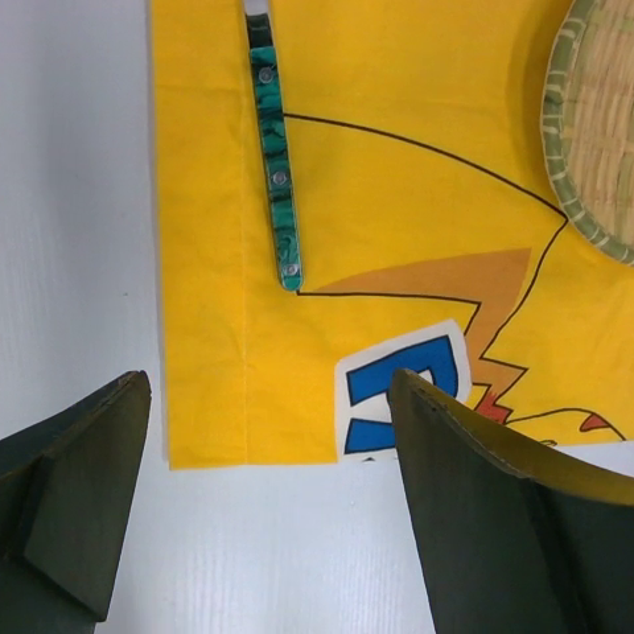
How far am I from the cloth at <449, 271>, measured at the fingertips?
0.172 m

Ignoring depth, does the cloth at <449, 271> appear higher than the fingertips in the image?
yes

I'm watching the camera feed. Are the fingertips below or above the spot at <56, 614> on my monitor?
above

